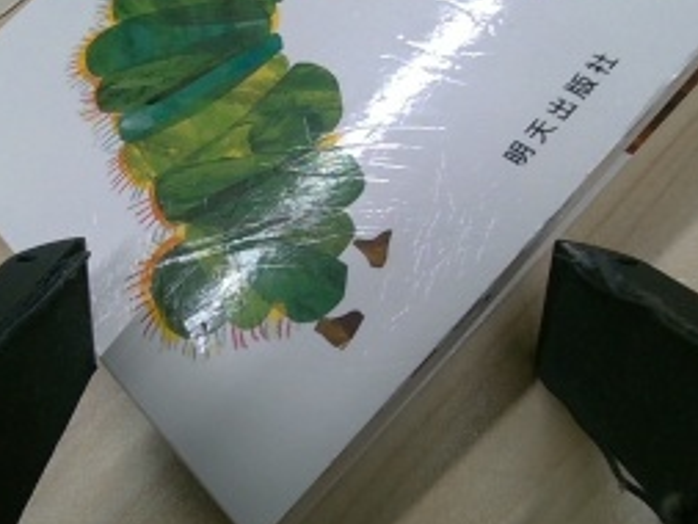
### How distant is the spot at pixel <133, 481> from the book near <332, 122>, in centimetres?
7.5

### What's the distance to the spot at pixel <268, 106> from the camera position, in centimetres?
10.3

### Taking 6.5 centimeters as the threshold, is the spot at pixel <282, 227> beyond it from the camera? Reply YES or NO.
YES

